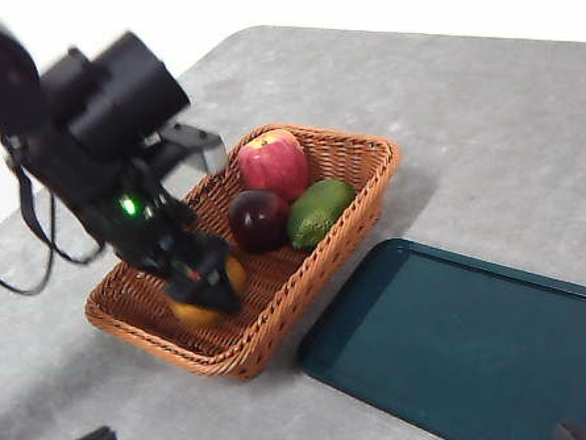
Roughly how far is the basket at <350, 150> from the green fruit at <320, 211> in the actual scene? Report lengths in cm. about 9.3 cm
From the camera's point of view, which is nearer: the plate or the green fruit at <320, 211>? the plate
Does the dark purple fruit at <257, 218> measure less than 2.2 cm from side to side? nope
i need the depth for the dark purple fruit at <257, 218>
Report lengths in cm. about 54.6 cm
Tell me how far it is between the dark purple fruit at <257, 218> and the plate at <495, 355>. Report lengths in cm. about 24.5 cm
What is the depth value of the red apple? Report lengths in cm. about 58.1 cm
